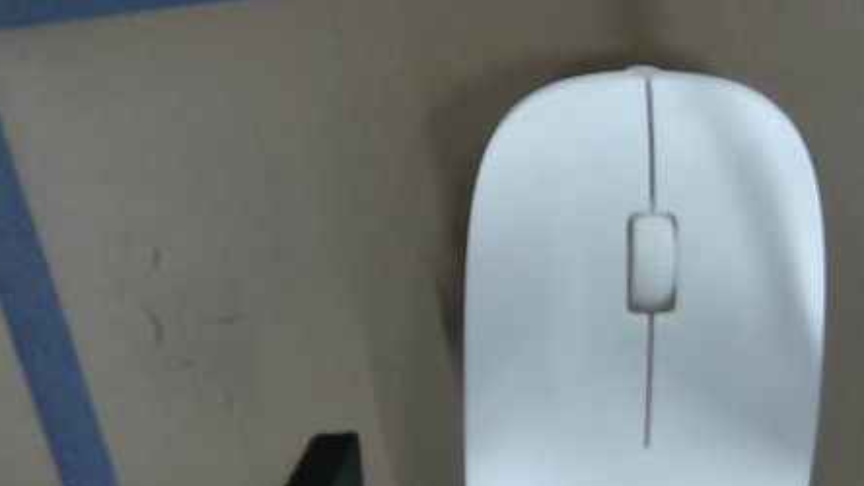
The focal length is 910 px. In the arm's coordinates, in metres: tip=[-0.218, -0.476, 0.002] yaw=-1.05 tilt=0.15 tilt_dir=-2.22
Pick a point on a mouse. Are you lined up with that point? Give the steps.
Mouse: at (645, 339)
Spot straight below the gripper: (630, 447)
Offset right in the picture: about 0.001 m
Offset up in the picture: about 0.026 m
Picture right, in the arm's axes = (cos(yaw), sin(yaw)) = (cos(-1.05), sin(-1.05)) = (0.498, -0.867)
Picture up, in the arm's axes = (-sin(yaw), cos(yaw)) = (0.867, 0.498)
Move = offset right * picture right + offset up * picture up = 0.001 * (0.498, -0.867) + 0.026 * (0.867, 0.498) = (0.023, 0.012) m
Target = tip + move = (-0.218, -0.476) + (0.023, 0.012) = (-0.195, -0.464) m
Length of the move = sqrt(0.023^2 + 0.012^2) = 0.026 m
Lined up (within 0.02 m)? 0.026 >= 0.02, so no
